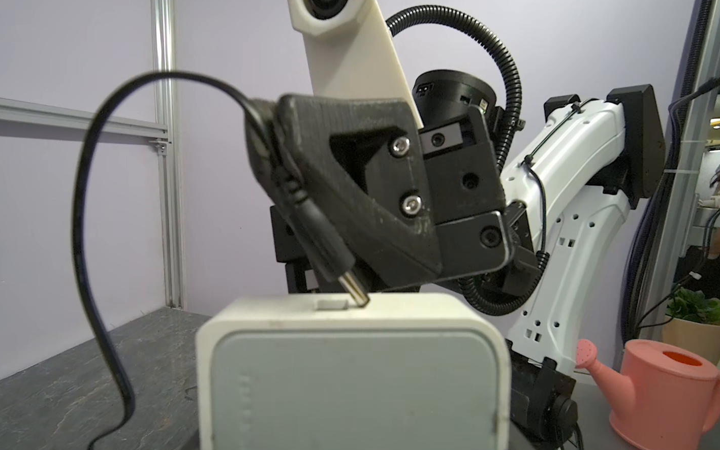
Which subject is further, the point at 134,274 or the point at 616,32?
the point at 134,274

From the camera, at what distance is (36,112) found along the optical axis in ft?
1.771

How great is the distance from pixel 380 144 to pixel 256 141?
0.205ft

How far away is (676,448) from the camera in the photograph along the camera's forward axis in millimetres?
446

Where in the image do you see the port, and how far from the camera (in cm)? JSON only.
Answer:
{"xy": [331, 304], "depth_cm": 8.0}

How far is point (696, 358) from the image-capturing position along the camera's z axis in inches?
18.41

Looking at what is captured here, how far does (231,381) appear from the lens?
0.072 m

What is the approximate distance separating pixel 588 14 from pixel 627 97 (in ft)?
1.183

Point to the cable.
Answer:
(79, 208)

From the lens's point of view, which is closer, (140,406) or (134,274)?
(140,406)

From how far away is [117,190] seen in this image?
28.13 inches

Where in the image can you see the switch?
(353, 419)

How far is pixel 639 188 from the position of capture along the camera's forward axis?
383mm

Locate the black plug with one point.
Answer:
[321, 245]

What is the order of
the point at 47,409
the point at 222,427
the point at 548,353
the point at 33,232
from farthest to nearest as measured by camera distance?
the point at 33,232 → the point at 47,409 → the point at 548,353 → the point at 222,427

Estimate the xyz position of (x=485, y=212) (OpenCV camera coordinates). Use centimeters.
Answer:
(4.9, -0.4, 13.6)

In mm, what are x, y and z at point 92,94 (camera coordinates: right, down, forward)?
(-504, -228, 638)

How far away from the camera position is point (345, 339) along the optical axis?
73 mm

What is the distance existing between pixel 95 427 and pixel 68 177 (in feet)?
1.406

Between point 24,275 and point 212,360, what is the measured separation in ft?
2.353

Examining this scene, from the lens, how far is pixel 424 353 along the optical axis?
0.074 meters
